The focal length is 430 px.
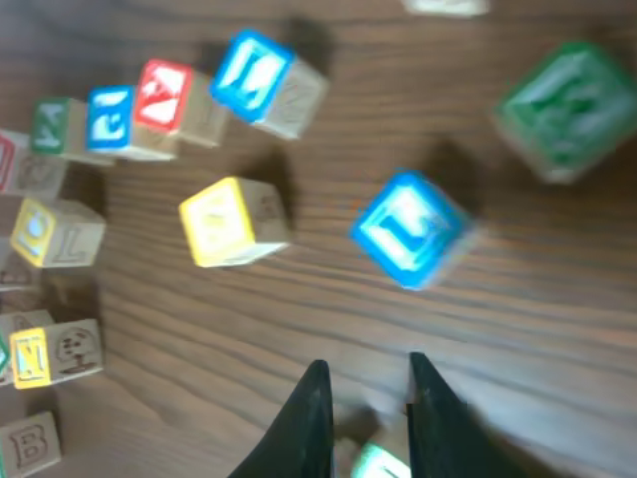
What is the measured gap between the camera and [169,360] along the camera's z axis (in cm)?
23.6

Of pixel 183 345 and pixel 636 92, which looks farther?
pixel 183 345

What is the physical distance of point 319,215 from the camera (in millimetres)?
194

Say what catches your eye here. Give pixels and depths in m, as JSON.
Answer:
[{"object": "yellow cube", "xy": [235, 221], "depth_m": 0.177}, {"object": "blue cube", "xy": [409, 227], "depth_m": 0.142}]

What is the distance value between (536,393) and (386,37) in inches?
6.06

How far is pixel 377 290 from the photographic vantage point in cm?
18.1

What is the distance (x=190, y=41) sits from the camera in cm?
23.3

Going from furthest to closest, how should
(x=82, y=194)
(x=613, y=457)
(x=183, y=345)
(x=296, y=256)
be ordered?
(x=82, y=194) → (x=183, y=345) → (x=296, y=256) → (x=613, y=457)

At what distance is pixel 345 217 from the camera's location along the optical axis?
18.8cm

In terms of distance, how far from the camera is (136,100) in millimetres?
206

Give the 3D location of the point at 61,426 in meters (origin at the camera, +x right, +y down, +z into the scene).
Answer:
(-0.156, 0.115, 0.277)

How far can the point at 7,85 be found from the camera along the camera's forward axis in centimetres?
31.3

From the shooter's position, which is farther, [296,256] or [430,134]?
[296,256]

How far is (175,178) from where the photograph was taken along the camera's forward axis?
0.773 ft

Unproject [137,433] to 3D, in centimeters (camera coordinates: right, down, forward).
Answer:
(-9.9, 10.7, 24.6)

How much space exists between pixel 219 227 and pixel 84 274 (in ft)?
0.441

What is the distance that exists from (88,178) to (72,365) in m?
0.108

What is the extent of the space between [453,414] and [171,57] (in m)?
0.236
